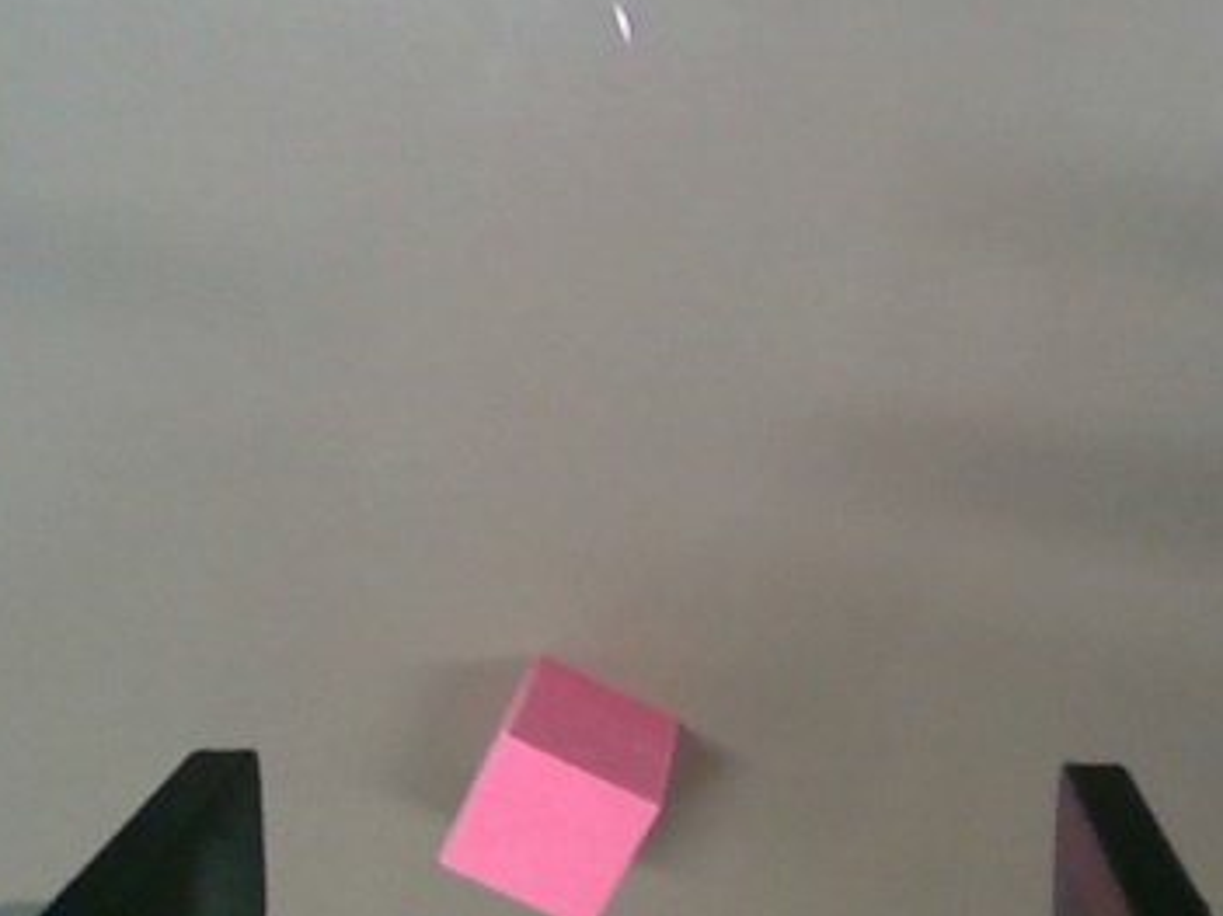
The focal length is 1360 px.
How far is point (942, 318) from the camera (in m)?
0.481
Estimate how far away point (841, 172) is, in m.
0.470
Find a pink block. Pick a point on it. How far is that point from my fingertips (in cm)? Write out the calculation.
Where the fingertips would meet: at (661, 831), depth: about 16.4 cm
Pink block: at (569, 792), depth: about 47.4 cm
Ahead = object depth - fingertip depth = 47.4 - 16.4 = 31.0 cm
Right of the fingertips: about -5.2 cm
Down from the fingertips: about 10.3 cm
Total distance = sqrt(ahead^2 + right^2 + down^2) = sqrt(31.0^2 + (-5.2)^2 + 10.3^2) = 33.1 cm
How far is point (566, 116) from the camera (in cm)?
47.0
